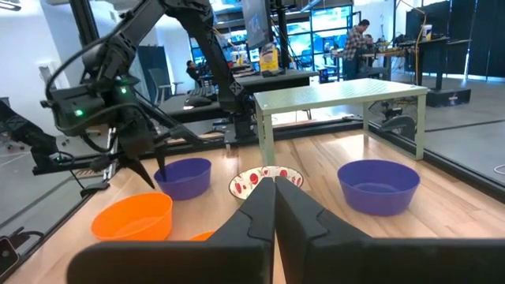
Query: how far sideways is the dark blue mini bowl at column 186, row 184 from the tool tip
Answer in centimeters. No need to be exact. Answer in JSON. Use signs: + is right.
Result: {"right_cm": -13}
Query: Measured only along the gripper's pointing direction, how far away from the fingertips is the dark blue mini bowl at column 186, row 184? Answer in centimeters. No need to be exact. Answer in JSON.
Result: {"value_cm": 33}
